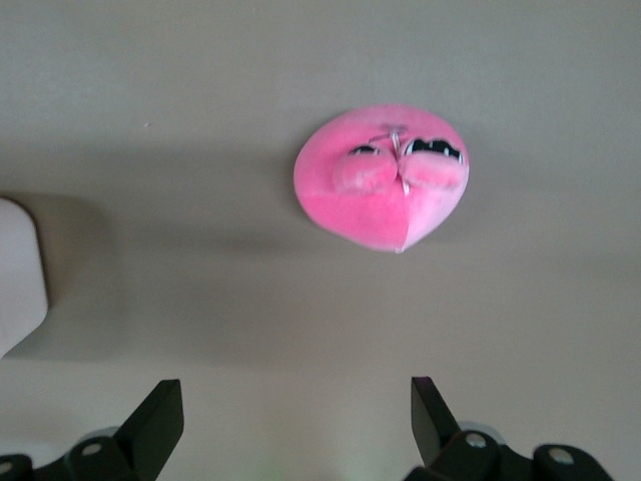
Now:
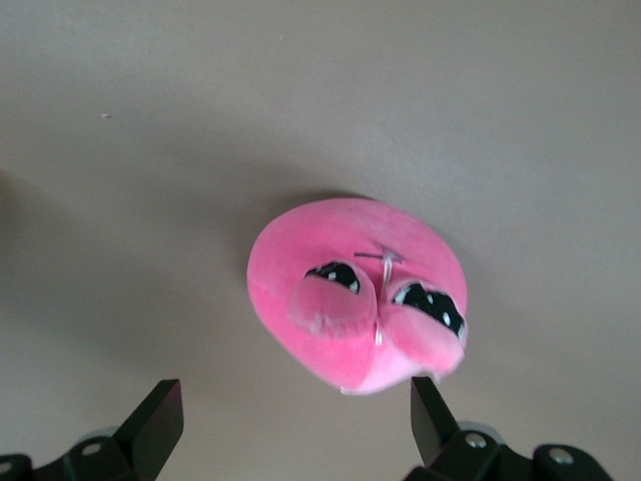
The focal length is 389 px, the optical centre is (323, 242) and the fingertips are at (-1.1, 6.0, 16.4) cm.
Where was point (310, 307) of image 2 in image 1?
[350, 170]
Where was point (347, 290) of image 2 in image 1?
[371, 154]
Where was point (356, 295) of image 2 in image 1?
[379, 157]
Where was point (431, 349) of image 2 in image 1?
[441, 172]
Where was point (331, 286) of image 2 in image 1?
[359, 156]
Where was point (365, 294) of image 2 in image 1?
[384, 154]
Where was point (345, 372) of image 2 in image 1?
[392, 227]
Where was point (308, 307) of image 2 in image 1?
[350, 171]
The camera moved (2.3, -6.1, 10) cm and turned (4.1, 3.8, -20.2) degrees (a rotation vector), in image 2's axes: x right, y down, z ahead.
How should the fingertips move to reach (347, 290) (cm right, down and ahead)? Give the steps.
In image 1: (371, 154)
Lens distortion: small
With the camera's turn undone = (371, 154) rotated by (-4.1, -3.8, 20.2) degrees = (367, 200)
Disparity in y = 200 - 290 = -90 px
Pixels from centre = 200 - 242 = -42 px
Depth = (focal length * move down - pixels from centre * move ahead) / disparity = (389 * (-6.1) - (-42) * 10) / (-90) = (-2372.9 - (-420)) / (-90) = -1952.9 / (-90) = 21.7 cm
Right of the camera = (x - centre x) * depth / focal length = (347 - 323) * 21.7 / 389 = 1.3 cm
Down from the camera = (y - centre y) * depth / focal length = (290 - 242) * 21.7 / 389 = 2.7 cm
Offset = (right, down, depth) - fingertips = (1.3, 2.7, 21.7) - (-1.1, 6.0, 16.4) = (2.4, -3.3, 5.3) cm
Would the fingertips close on that exact spot? no
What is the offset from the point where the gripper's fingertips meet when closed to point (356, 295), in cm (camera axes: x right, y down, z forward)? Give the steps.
In image 1: (379, 157)
Lens distortion: small
With the camera's turn undone = (379, 157) rotated by (-4.1, -3.8, 20.2) degrees = (373, 205)
Disparity in y = 205 - 295 = -90 px
Pixels from centre = 205 - 242 = -37 px
Depth = (focal length * move down - pixels from centre * move ahead) / disparity = (389 * (-6.1) - (-37) * 10) / (-90) = (-2372.9 - (-370)) / (-90) = -2002.9 / (-90) = 22.3 cm
Right of the camera = (x - centre x) * depth / focal length = (356 - 323) * 22.3 / 389 = 1.9 cm
Down from the camera = (y - centre y) * depth / focal length = (295 - 242) * 22.3 / 389 = 3.0 cm
Offset = (right, down, depth) - fingertips = (1.9, 3.0, 22.3) - (-1.1, 6.0, 16.4) = (3.0, -3.0, 5.9) cm
Would the fingertips close on that exact spot? no
